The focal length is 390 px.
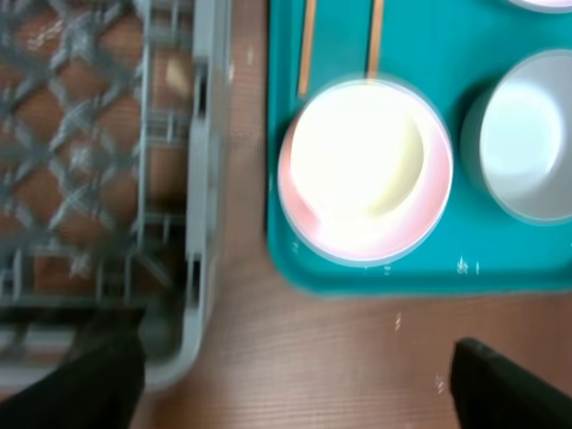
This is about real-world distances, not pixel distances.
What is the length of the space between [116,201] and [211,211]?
0.102 m

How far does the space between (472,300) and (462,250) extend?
0.048m

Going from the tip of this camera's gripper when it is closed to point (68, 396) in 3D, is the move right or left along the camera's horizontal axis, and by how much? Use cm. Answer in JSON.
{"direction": "left", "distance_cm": 3.9}

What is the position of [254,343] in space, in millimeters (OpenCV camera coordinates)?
(-25, 105, 313)

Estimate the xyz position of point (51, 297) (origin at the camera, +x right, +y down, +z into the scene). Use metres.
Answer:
(-0.163, 0.058, 0.274)

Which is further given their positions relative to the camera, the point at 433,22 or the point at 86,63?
the point at 433,22

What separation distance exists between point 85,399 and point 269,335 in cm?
25.2

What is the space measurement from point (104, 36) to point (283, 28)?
0.122 m

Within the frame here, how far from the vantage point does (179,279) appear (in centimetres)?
28.3

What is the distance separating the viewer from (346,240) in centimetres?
26.5

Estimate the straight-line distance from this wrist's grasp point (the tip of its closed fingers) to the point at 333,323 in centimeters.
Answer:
23.4

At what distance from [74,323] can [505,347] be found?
351mm

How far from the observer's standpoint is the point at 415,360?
0.333 meters

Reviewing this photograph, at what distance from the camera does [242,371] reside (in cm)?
31.5

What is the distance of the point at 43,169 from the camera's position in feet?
0.879

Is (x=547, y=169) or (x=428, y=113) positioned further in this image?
(x=547, y=169)

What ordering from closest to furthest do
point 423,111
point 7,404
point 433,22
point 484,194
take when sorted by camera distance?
point 7,404 < point 423,111 < point 433,22 < point 484,194

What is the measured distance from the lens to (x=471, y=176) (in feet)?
0.999

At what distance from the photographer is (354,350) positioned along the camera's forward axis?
1.067 ft

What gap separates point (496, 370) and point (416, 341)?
0.914ft

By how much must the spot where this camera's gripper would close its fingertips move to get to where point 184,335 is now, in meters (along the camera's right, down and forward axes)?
(-0.054, 0.028, 0.104)

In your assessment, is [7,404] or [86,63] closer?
[7,404]

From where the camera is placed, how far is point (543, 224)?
328mm

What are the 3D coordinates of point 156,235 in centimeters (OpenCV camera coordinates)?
(-9.1, 1.5, 27.7)

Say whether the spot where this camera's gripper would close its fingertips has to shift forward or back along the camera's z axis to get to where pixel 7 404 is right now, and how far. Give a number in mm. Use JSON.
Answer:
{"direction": "back", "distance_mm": 34}

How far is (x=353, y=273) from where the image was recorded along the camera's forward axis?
312 millimetres

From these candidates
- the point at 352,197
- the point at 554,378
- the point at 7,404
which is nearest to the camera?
the point at 7,404
